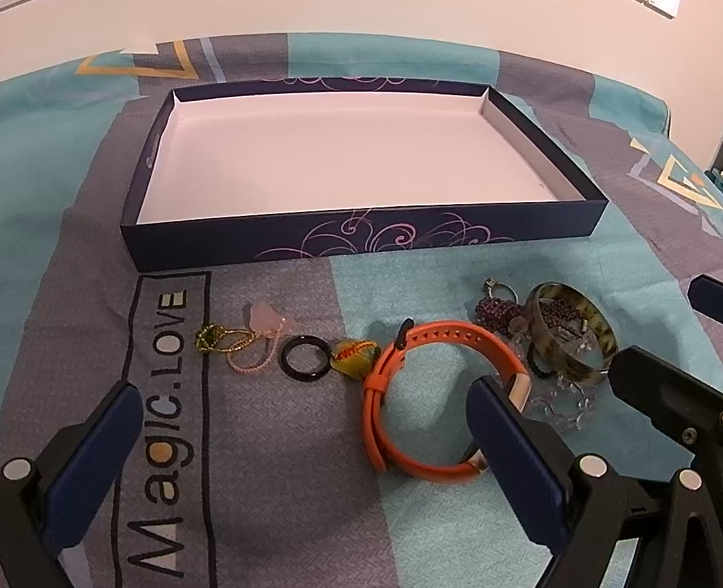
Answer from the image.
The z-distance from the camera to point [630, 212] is 29cm.
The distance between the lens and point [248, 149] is 27cm.
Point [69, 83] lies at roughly 32cm from the camera.
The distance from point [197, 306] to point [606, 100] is 60cm.
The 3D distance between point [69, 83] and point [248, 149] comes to 27cm.
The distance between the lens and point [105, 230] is 21cm.
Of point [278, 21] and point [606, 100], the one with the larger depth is point [606, 100].
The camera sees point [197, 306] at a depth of 18cm.
